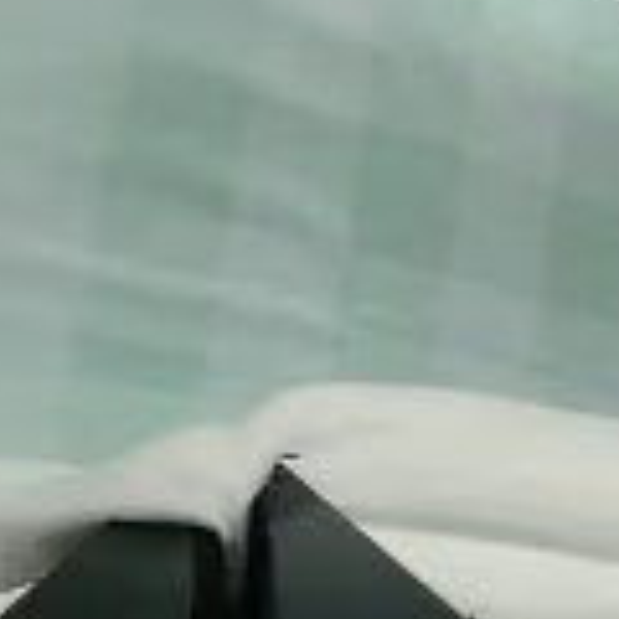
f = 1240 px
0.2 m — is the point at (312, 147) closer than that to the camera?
no

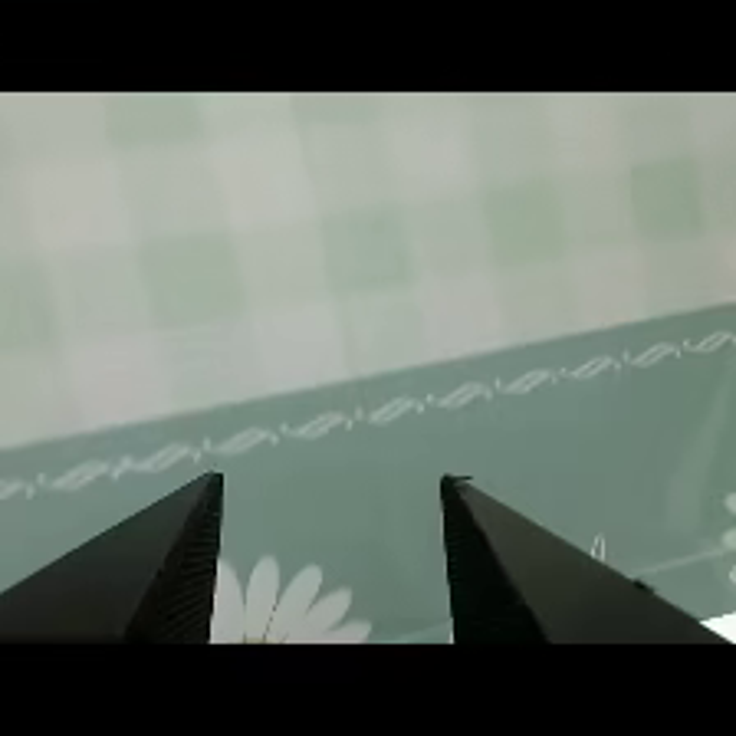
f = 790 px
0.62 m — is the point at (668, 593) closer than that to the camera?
yes

